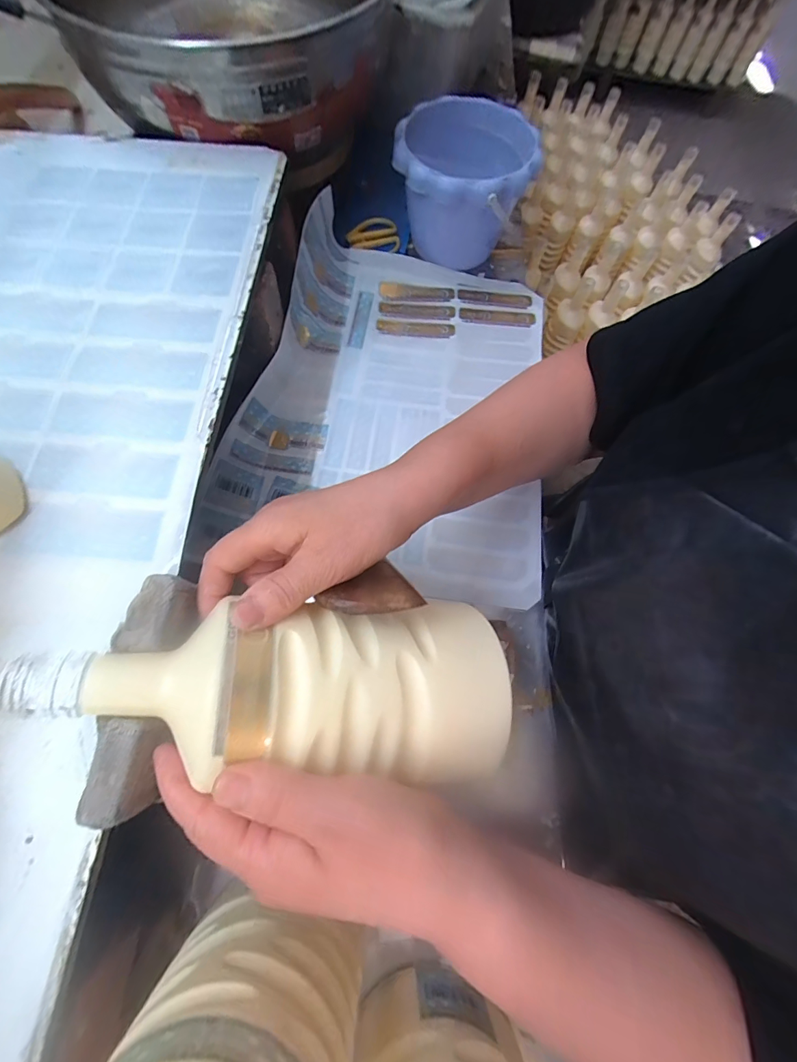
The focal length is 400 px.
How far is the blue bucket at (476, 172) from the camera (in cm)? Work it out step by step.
Edge pixels: (467, 97), (467, 271)
Physical size ≈ 20.5 cm
Size in pixels = 271 - 97 = 174 px
Distance = focal length * physical size / size in pixels = 400 * 20.5 / 174 = 47.1 cm
